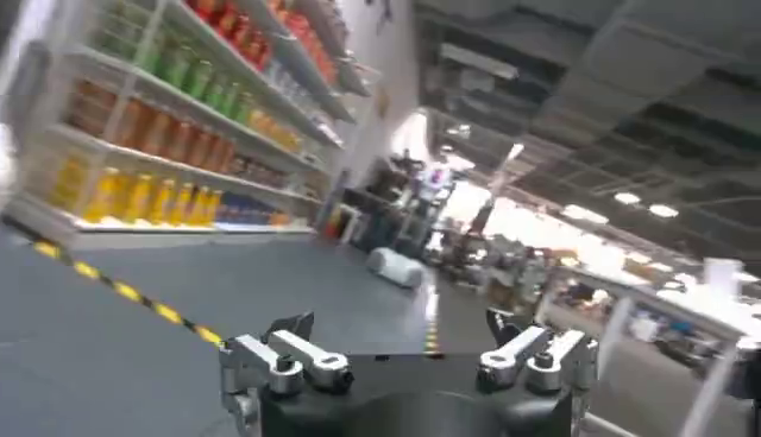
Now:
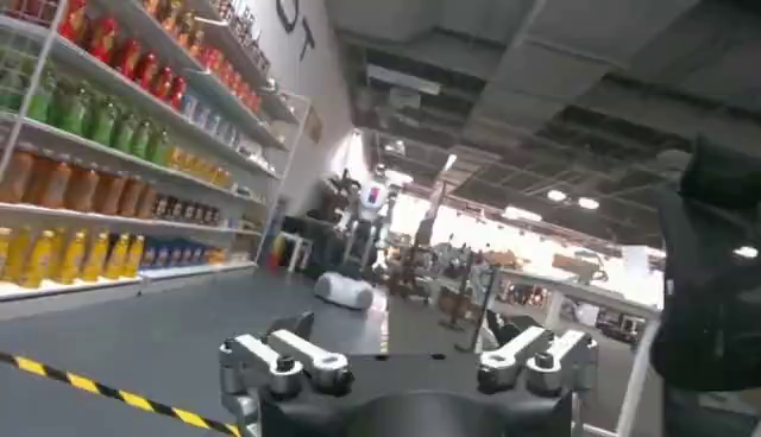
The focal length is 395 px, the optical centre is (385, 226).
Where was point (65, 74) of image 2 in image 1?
[173, 30]
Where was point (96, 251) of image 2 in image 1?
[181, 198]
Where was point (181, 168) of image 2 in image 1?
[258, 129]
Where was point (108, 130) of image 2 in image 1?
[202, 86]
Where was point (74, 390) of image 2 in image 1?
[160, 318]
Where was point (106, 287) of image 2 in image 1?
[185, 233]
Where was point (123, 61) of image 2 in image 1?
[221, 21]
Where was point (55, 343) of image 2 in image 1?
[144, 276]
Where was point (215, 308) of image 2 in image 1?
[277, 266]
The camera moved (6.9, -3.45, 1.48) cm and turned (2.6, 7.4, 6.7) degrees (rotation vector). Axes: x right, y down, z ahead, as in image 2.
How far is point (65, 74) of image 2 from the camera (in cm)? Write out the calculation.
In image 1: (173, 30)
Lens distortion: small
With the camera's turn undone = (173, 30) rotated by (-2.6, -7.4, -6.7) degrees = (85, 67)
Disparity in x = 85 - 65 = 20 px
Pixels from centre = 85 - 385 = -300 px
Depth = (focal length · move right - pixels from centre · move ahead) / disparity = (395 · 6.9 - (-300) · 1.48) / 20 = (2725.5 - (-444)) / 20 = 3169.5 / 20 = 158.5 cm
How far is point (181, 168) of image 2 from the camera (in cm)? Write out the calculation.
In image 1: (258, 129)
Lens distortion: small
With the camera's turn undone = (258, 129) rotated by (-2.6, -7.4, -6.7) degrees = (190, 162)
Disparity in x = 190 - 181 = 9 px, too small to triangulate
Depth ≈ 261.7 cm
